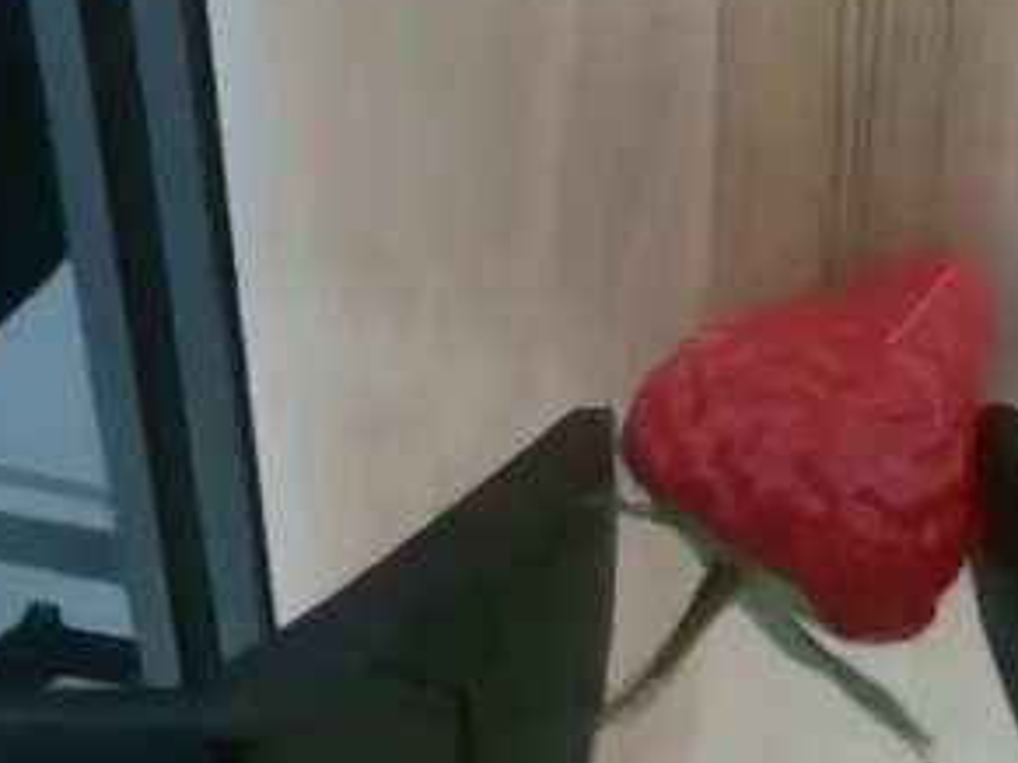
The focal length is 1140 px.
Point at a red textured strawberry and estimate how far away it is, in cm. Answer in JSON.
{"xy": [806, 414], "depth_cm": 9.3}
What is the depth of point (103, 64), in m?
0.121
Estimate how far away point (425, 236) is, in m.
0.119
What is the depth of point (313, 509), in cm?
13.4
